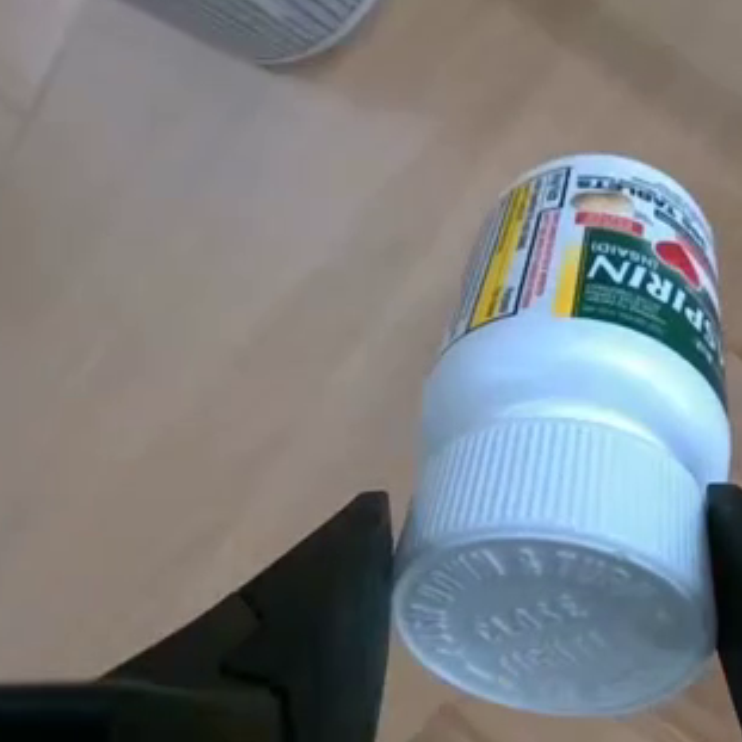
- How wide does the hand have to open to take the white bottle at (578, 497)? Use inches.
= 1.7
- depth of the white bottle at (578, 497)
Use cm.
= 9.0
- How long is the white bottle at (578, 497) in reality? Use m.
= 0.092
